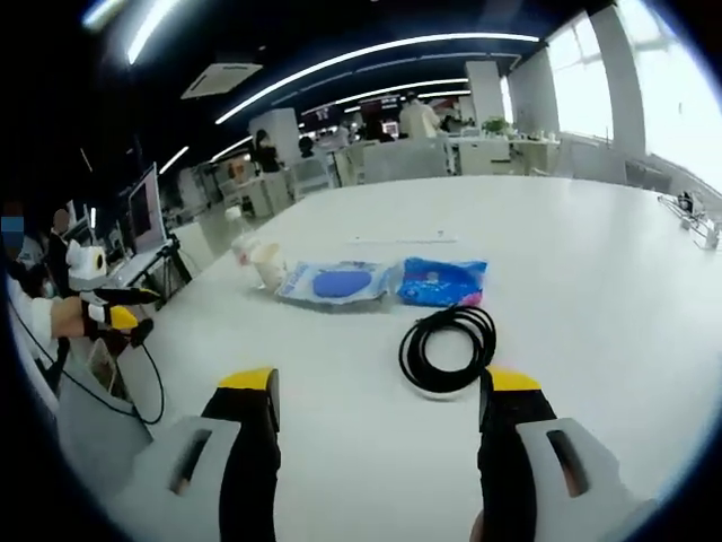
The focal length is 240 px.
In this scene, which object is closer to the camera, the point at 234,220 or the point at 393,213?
the point at 234,220

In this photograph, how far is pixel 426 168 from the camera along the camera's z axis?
1149 millimetres

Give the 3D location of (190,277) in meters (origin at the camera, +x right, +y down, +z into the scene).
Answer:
(-0.674, 0.048, 0.684)

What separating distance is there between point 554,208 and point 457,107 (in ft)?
18.435

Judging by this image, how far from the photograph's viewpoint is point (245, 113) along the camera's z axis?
4.116 m

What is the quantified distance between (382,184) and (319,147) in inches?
111.20

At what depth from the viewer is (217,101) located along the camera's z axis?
301.5 centimetres

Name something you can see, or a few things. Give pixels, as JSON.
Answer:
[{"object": "cable", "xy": [448, 349]}]

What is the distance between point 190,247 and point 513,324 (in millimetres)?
2235

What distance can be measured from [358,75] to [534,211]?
18.222ft

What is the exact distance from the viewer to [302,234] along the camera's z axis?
68.4 centimetres

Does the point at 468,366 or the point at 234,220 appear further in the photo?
the point at 234,220

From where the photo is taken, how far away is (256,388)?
82 millimetres

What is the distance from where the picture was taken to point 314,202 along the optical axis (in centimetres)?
100.8

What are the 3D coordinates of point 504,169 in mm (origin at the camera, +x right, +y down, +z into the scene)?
(2164, -1555, 3280)

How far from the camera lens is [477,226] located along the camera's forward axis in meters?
0.503

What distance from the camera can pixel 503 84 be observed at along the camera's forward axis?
3930 mm
